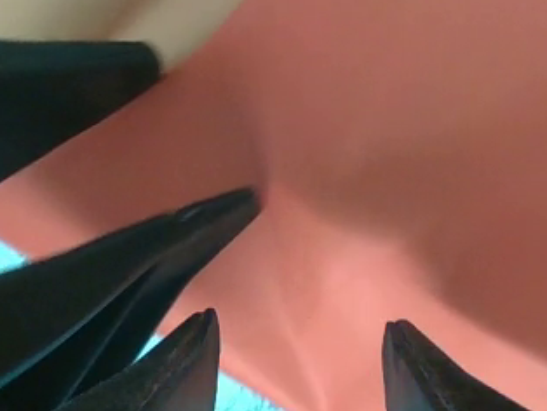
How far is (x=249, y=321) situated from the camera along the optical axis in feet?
0.69

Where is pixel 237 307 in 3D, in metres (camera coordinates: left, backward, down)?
(0.011, -0.210, 0.032)

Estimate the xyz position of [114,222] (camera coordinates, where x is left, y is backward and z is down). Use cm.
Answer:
(5.2, -22.7, 0.6)

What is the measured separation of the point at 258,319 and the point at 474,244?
74 mm

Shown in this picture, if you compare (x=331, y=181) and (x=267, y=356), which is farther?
(x=267, y=356)

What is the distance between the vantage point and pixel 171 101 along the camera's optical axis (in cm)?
20.2

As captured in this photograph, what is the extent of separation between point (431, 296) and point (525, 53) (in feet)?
0.20

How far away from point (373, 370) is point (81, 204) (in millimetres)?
112

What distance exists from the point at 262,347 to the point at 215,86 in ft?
0.26

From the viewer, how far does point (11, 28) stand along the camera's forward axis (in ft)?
0.76

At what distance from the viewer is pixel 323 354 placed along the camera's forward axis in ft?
0.65

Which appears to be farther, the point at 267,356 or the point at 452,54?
the point at 267,356

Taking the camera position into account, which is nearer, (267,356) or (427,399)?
(427,399)

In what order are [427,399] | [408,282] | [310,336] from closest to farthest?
[427,399] < [408,282] < [310,336]

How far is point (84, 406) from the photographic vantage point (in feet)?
0.31

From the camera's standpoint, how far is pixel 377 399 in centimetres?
19.4

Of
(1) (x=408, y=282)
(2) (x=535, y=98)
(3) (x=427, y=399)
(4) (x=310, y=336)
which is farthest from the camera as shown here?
(4) (x=310, y=336)

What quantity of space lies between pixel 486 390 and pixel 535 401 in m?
0.08

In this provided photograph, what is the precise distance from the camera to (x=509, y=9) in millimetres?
148

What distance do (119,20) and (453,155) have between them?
4.26 inches

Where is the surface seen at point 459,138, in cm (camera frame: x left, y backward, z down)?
(-4.3, -15.8, -1.5)

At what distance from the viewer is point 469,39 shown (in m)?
0.15

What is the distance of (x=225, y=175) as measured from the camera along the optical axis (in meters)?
0.20
